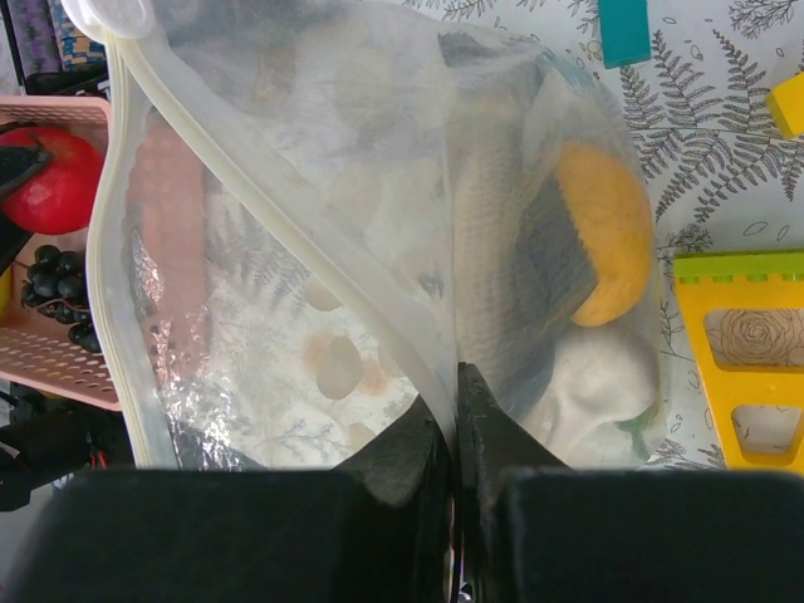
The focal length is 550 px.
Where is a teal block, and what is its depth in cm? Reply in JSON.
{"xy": [633, 47], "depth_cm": 28.9}
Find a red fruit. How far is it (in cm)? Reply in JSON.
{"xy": [49, 206], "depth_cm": 39.0}
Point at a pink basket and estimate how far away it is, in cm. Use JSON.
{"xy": [23, 351], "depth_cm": 46.3}
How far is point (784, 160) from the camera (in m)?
0.28
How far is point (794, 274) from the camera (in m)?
0.27
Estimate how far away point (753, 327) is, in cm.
29.8
